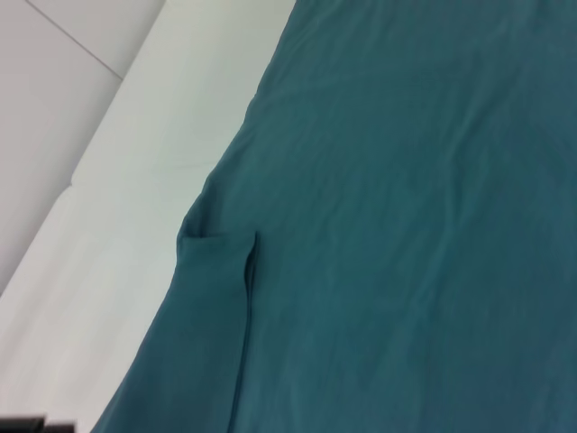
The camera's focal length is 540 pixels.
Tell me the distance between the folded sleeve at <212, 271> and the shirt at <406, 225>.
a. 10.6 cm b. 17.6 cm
b. 17.6 cm
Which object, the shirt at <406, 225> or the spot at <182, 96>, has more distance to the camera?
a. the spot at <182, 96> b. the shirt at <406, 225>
a. the spot at <182, 96>
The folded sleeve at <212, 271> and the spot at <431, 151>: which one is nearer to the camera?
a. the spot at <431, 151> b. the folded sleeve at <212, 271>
a. the spot at <431, 151>
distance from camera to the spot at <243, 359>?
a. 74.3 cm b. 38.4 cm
b. 38.4 cm
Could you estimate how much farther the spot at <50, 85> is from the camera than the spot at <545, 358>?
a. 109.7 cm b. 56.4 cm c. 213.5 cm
b. 56.4 cm
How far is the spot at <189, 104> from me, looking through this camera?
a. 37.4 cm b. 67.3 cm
b. 67.3 cm
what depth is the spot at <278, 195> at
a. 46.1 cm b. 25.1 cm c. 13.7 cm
a. 46.1 cm
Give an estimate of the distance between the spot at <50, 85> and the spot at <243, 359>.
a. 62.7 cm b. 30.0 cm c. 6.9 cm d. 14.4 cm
a. 62.7 cm
